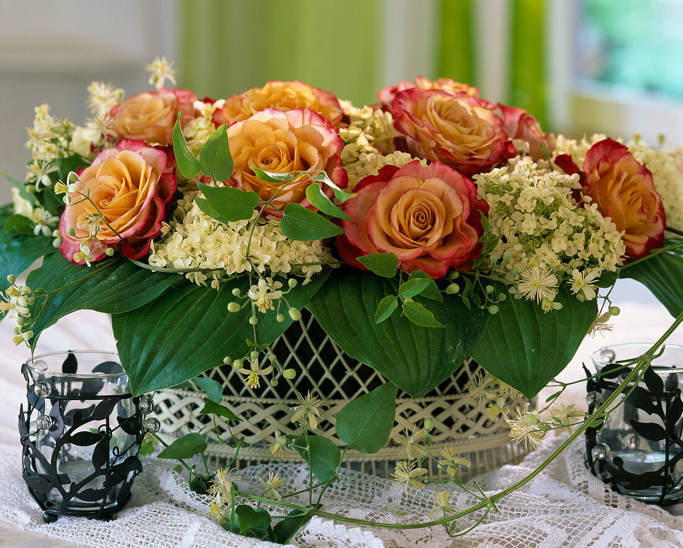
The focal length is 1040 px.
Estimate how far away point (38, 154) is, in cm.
67.3
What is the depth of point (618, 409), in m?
0.61
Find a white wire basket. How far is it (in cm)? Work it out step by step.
Location: (337, 391)
Edge pixels: (159, 391), (504, 422)
Span in pixels = √((504 − 159)² + (422 − 391)²) = 346 px
True span ≈ 20.7 cm
Depth = focal length × true span / span in pixels = 1040 × 20.7 / 346 = 62.2 cm
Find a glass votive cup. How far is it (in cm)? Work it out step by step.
Location: (79, 434)
Edge pixels: (75, 352), (83, 514)
Span in pixels = √((83 − 75)² + (514 − 352)²) = 162 px
True span ≈ 9.1 cm
Depth = focal length × true span / span in pixels = 1040 × 9.1 / 162 = 58.4 cm
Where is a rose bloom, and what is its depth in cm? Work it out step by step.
Location: (415, 218)
Edge pixels: (342, 221), (487, 211)
Span in pixels = √((487 − 342)² + (221 − 211)²) = 145 px
True span ≈ 7.9 cm
Depth = focal length × true span / span in pixels = 1040 × 7.9 / 145 = 56.7 cm
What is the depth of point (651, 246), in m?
0.63
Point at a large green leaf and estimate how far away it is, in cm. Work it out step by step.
Location: (193, 332)
Edge pixels: (120, 355), (325, 279)
Span in pixels = √((325 − 120)² + (355 − 279)²) = 219 px
True span ≈ 11.8 cm
Depth = focal length × true span / span in pixels = 1040 × 11.8 / 219 = 56.0 cm
